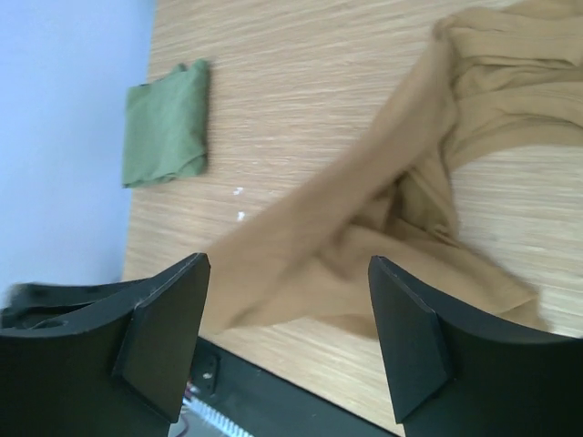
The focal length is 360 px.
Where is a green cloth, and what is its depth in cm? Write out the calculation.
Location: (167, 109)
Endpoints: (164, 182), (167, 74)
Size in the image = sqrt((167 - 164)^2 + (182 - 74)^2) = 108 px
Actual size: about 20.9 cm
Depth = focal length * actual size / size in the image = 360 * 20.9 / 108 = 69.7 cm
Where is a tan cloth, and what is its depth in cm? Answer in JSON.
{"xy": [495, 84], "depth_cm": 37.5}
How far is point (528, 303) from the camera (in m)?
0.345
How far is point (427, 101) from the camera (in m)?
0.377
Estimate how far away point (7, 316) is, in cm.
22.5
